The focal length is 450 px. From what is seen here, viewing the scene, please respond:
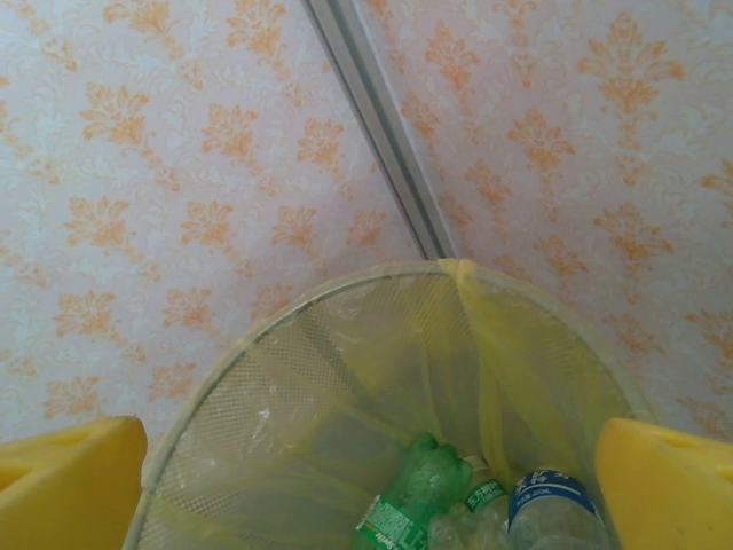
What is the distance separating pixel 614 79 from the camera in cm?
24.6

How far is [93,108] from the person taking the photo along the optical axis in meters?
0.36

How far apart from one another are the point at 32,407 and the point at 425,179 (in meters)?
0.47

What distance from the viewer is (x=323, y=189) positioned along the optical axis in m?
0.50

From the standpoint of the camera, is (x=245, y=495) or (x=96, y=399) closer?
(x=245, y=495)

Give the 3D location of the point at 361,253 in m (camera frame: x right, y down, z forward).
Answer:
(-0.012, -0.022, 0.562)

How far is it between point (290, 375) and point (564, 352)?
18.3 centimetres

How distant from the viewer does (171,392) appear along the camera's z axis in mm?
506

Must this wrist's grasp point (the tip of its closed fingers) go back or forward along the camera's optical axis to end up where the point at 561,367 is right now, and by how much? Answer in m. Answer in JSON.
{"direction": "forward", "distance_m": 0.147}

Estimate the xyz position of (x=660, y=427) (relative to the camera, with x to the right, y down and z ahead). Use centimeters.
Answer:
(5.6, 3.0, 8.6)

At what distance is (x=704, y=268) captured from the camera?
11.08 inches

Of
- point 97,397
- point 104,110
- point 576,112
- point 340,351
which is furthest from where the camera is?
point 97,397

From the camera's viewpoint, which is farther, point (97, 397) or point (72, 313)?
point (97, 397)

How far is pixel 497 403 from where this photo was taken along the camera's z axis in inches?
12.93

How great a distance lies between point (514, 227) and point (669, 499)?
38.3 centimetres

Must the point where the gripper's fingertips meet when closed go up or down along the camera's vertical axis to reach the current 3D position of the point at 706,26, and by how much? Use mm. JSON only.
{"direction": "up", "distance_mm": 141}

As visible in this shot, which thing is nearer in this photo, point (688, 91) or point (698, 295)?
point (688, 91)

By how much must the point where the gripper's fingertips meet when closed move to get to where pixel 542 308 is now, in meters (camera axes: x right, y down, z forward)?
(0.087, -0.016, 0.135)

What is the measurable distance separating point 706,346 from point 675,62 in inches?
8.53

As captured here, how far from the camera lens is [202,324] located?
0.49m

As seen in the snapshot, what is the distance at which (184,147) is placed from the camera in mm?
407

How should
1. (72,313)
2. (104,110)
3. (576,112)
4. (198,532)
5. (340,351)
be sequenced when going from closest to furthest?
(198,532) < (576,112) < (340,351) < (104,110) < (72,313)

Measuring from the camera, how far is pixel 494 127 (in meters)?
0.36

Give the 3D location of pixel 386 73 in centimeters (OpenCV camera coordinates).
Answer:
(1.5, -19.1, 43.2)

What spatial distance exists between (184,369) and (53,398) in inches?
4.87

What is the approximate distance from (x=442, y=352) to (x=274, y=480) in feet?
0.49

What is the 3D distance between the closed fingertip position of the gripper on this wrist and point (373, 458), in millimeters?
320
